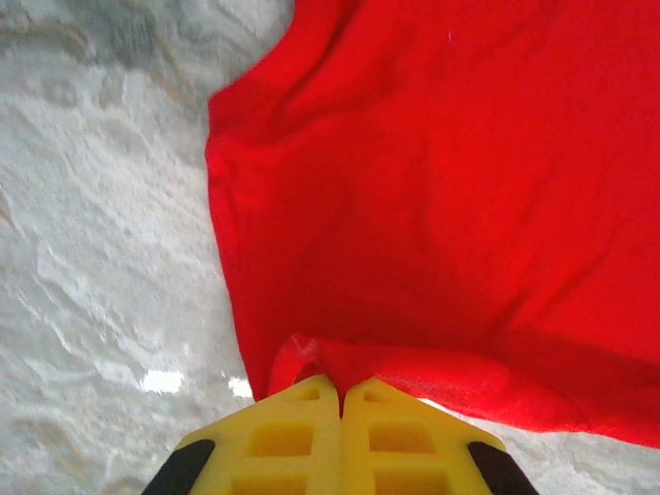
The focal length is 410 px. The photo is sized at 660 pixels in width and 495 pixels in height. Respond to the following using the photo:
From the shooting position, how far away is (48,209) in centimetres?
22.4

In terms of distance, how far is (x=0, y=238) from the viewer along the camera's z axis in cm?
22.2

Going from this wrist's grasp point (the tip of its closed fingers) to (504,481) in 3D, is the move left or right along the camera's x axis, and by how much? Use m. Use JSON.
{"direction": "right", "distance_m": 0.021}

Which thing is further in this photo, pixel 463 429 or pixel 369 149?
pixel 369 149

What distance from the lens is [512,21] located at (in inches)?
9.95

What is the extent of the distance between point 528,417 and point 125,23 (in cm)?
36.5

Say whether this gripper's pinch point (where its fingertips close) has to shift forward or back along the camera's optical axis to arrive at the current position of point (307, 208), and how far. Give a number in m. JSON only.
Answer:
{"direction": "forward", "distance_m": 0.151}

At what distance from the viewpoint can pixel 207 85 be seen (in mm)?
231

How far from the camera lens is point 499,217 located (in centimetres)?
26.7

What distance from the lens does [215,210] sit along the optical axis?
236 millimetres

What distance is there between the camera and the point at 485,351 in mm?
281

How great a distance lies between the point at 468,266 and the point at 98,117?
240 millimetres

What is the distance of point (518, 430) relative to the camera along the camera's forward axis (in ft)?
0.99

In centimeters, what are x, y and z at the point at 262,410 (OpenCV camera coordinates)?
(-1.3, 2.9, 7.2)

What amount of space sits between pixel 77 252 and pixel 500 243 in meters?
0.26

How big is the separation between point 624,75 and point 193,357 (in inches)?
13.44

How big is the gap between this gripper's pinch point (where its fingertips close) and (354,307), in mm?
167

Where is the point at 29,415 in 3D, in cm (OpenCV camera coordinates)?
(-18.1, 9.9, 23.7)

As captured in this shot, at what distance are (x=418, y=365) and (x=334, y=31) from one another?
0.691 ft

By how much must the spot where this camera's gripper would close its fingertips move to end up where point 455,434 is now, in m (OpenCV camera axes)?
(0.018, -0.005, -0.028)

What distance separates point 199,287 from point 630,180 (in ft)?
1.00

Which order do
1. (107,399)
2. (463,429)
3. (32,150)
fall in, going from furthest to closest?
1. (107,399)
2. (32,150)
3. (463,429)

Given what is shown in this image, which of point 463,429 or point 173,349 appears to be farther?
point 173,349

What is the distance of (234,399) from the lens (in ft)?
0.85

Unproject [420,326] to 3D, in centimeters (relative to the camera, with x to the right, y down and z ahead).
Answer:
(5.7, 5.2, 27.0)

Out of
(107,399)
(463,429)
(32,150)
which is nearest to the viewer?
(463,429)
